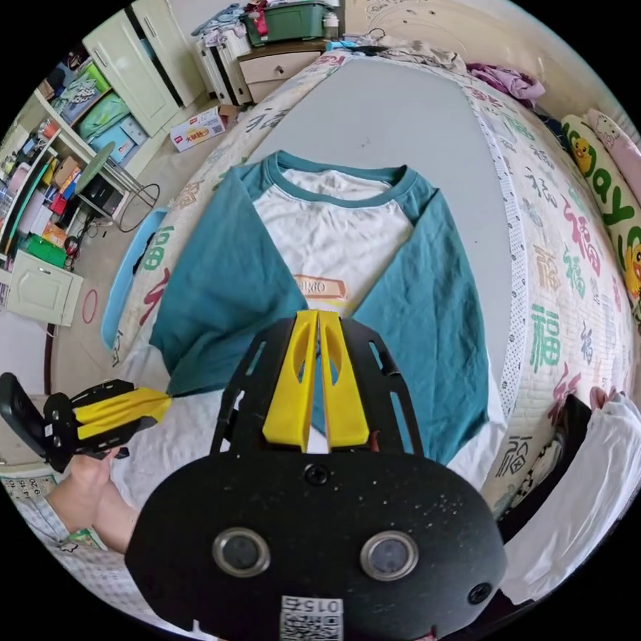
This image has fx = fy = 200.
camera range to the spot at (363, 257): 24 centimeters
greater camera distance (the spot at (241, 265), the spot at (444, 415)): the spot at (241, 265)
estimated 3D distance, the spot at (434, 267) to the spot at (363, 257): 9 centimeters
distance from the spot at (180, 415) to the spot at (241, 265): 22 centimeters
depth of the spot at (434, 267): 23 centimeters
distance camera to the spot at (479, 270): 24 centimeters
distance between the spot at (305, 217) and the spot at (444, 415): 31 centimeters
